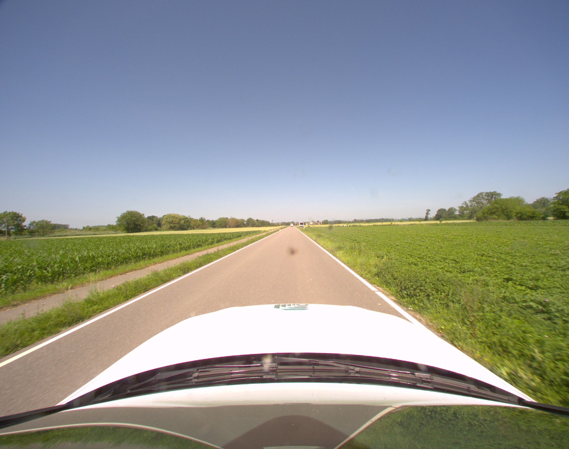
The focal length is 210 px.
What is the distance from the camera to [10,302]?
5.95 m

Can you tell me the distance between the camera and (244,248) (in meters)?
16.0

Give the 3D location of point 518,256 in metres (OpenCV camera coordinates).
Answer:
(10.72, 1.53, 9.93)

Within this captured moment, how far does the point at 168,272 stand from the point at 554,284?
36.3 feet

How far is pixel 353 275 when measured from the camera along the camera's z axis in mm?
6287

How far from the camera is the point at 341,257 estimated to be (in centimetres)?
946

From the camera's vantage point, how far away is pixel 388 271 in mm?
5556

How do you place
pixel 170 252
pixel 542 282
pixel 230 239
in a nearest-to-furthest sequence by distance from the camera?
pixel 542 282 < pixel 170 252 < pixel 230 239

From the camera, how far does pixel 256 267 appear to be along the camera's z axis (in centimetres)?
790

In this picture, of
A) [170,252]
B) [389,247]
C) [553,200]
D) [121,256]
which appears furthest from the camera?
[553,200]

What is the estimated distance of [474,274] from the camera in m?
6.50

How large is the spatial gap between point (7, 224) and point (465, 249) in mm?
122522

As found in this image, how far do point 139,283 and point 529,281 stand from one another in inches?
403

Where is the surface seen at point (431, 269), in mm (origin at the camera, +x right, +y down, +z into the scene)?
(4691, 1507, 6984)

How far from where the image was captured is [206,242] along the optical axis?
2443cm

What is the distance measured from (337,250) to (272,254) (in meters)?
3.45

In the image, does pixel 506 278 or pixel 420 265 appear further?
pixel 420 265

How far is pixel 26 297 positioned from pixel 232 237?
26071mm

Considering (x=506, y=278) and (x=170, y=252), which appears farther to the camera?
(x=170, y=252)

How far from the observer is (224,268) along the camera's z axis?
804 centimetres

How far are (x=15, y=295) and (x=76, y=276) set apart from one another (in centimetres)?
277

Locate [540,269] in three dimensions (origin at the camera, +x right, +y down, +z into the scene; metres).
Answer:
(7.85, 1.44, 6.63)

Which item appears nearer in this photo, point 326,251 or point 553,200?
point 326,251
